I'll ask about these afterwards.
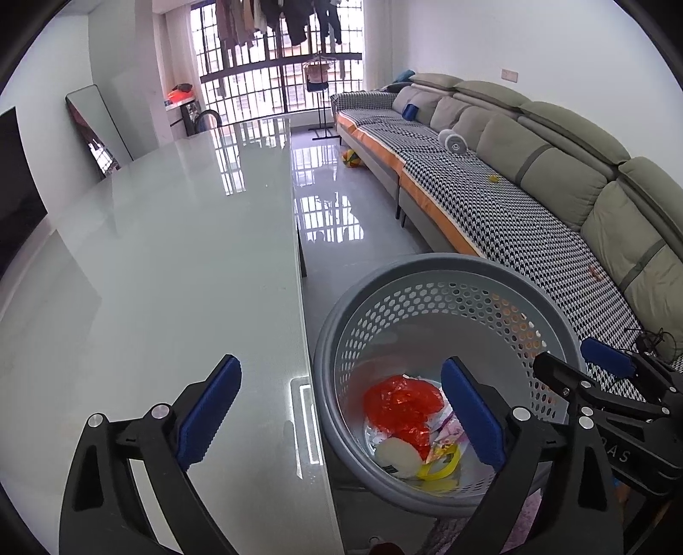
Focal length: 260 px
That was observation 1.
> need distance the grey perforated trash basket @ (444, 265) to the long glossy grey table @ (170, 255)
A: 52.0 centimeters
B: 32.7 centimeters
B
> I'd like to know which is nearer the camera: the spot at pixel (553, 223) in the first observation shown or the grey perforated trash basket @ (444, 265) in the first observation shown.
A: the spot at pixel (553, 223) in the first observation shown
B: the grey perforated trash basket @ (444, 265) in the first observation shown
B
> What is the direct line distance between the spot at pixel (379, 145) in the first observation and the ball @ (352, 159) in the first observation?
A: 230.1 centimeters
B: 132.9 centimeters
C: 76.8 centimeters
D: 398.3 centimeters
C
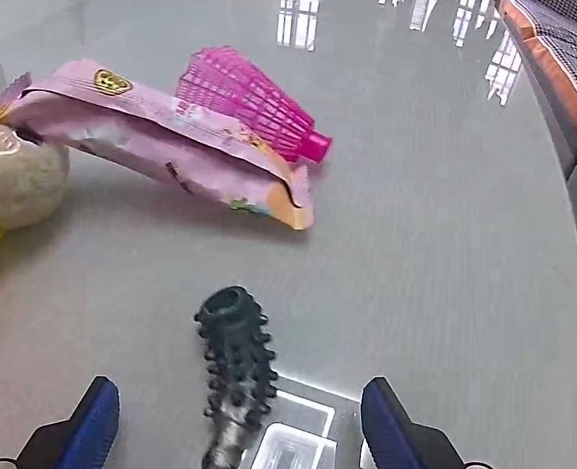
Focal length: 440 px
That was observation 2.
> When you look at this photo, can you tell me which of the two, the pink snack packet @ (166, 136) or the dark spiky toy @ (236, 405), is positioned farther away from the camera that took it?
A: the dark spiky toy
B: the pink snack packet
B
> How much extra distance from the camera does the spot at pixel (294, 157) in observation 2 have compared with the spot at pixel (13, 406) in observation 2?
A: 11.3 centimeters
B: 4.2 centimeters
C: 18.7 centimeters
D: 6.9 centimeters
D
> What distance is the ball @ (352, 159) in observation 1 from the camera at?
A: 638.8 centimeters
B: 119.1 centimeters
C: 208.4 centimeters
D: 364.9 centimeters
C
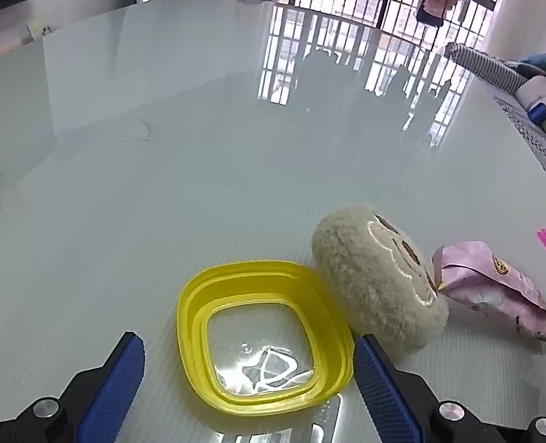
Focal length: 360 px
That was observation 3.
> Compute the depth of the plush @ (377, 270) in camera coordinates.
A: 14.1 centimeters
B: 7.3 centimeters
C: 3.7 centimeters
A
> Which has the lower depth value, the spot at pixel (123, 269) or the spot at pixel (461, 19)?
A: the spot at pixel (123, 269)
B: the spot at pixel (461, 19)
A
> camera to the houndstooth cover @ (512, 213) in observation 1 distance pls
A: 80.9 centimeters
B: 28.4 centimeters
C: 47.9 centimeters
A
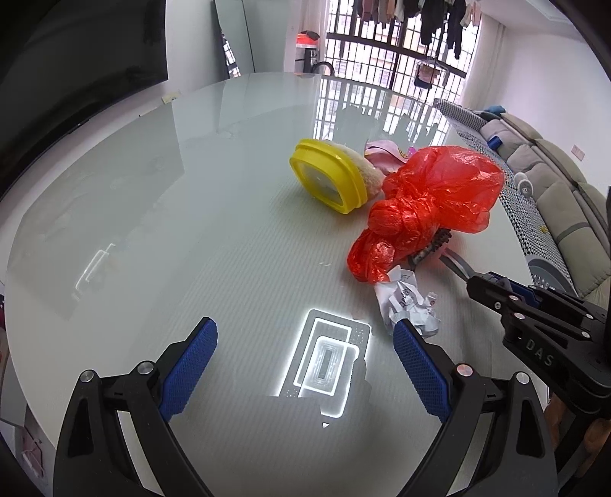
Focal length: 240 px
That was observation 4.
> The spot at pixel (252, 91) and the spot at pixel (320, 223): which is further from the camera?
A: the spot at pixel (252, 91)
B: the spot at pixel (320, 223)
A
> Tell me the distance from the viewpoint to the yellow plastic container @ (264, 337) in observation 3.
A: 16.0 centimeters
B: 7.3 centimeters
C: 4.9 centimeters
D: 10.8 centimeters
A
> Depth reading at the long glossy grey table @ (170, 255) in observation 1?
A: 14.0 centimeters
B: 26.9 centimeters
B
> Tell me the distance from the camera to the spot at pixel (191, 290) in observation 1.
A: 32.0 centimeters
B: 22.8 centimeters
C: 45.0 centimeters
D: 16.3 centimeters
B
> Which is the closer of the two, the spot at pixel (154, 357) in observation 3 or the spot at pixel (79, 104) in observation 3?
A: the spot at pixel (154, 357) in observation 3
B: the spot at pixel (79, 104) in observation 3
A
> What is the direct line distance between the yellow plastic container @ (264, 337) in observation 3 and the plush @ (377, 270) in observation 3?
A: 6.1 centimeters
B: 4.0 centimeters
A
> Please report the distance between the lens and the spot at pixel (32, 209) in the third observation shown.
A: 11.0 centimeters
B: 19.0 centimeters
B
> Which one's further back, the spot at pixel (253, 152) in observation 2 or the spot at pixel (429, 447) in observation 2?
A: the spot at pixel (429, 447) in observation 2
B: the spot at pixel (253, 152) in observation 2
B
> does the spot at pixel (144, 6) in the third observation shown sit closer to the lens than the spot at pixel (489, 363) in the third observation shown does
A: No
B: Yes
A
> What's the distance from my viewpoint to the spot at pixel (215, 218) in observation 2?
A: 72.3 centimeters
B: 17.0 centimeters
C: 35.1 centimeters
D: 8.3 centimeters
B
